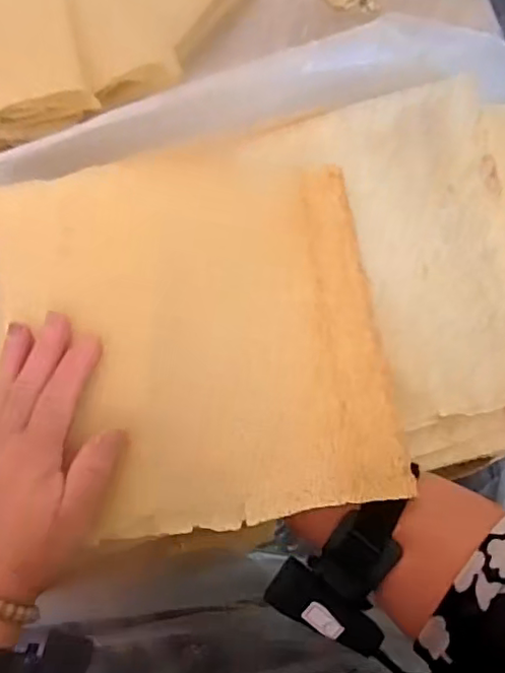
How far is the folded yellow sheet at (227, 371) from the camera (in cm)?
38.4
